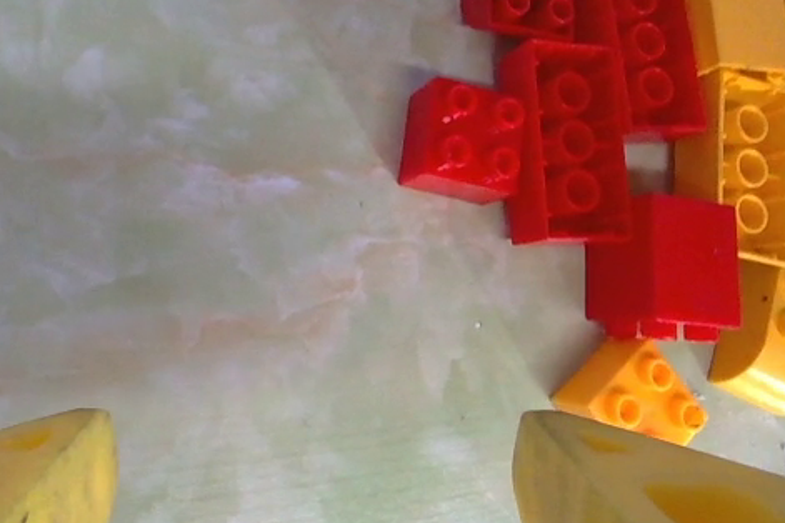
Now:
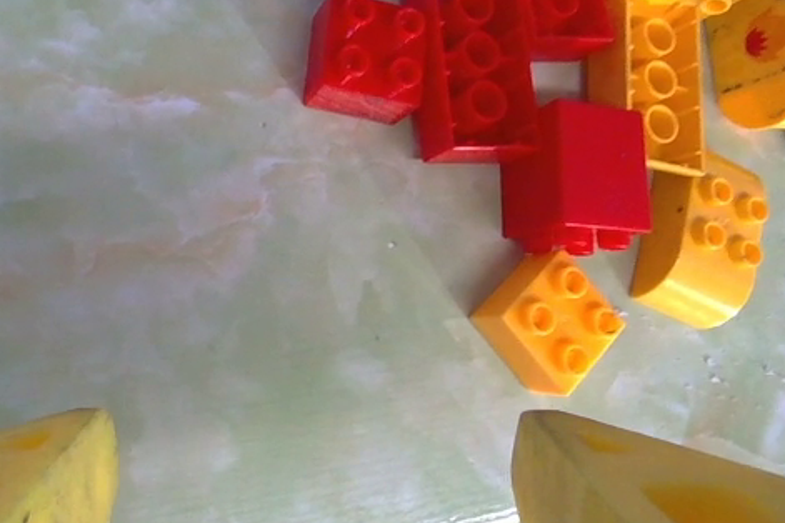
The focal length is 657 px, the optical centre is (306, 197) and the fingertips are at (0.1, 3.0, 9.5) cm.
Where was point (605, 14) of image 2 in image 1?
[699, 101]
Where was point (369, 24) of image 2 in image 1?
[470, 114]
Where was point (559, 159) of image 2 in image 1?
[652, 253]
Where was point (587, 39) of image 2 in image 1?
[681, 128]
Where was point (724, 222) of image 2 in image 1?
out of view
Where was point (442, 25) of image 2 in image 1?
[540, 115]
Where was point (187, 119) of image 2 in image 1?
[288, 197]
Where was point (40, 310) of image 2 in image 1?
[148, 384]
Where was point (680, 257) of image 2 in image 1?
[765, 347]
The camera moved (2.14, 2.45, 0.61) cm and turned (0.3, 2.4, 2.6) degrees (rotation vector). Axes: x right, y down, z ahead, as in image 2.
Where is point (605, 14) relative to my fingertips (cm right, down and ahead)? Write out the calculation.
In image 1: (699, 101)
Lens distortion: small
Corrected for the turn = (699, 101) rotated by (-0.3, -2.4, -2.6) degrees = (658, 90)
Shift in y = 90 - 14 = 76 px
Pixels from centre = 90 - 197 = -107 px
Depth = (focal length · move down - pixels from centre · move ahead) / shift = (657 · 2.45 - (-107) · 0.61) / 76 = (1609.65 - (-65.27)) / 76 = 1674.92 / 76 = 22.0 cm
Right of the camera = (x - centre x) · depth / focal length = (605 - 306) · 22.0 / 657 = 10.0 cm
Down from the camera = (y - centre y) · depth / focal length = (14 - 197) · 22.0 / 657 = -6.1 cm
From the fingertips = (right, down, depth) - fingertips = (10.0, -6.1, 22.0) - (0.1, 3.0, 9.5) = (9.9, -9.1, 12.5) cm
Between the fingers? no
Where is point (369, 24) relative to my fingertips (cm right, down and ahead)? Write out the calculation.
In image 1: (470, 114)
Lens distortion: small
Corrected for the turn = (470, 114) rotated by (-0.3, -2.4, -2.6) degrees = (437, 112)
Shift in y = 112 - 24 = 88 px
Pixels from centre = 112 - 197 = -85 px
Depth = (focal length · move down - pixels from centre · move ahead) / shift = (657 · 2.45 - (-85) · 0.61) / 88 = (1609.65 - (-51.85)) / 88 = 1661.5 / 88 = 18.9 cm
Right of the camera = (x - centre x) · depth / focal length = (369 - 306) · 18.9 / 657 = 1.8 cm
Down from the camera = (y - centre y) · depth / focal length = (24 - 197) · 18.9 / 657 = -5.0 cm
From the fingertips = (right, down, depth) - fingertips = (1.8, -5.0, 18.9) - (0.1, 3.0, 9.5) = (1.7, -8.0, 9.4) cm
Between the fingers? no
